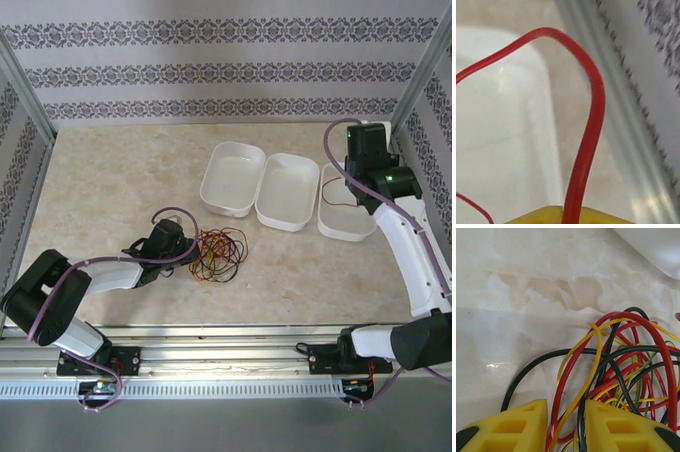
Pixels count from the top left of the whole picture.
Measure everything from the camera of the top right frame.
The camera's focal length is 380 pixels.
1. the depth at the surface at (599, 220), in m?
It's 0.084 metres away.
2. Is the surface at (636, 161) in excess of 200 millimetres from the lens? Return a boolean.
true
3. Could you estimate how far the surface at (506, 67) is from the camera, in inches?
16.1 inches from the camera.
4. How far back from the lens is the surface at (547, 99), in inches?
I'd say 14.2 inches.
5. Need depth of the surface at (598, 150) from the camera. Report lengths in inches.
The depth is 17.2 inches.
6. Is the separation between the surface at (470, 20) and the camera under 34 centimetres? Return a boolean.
false
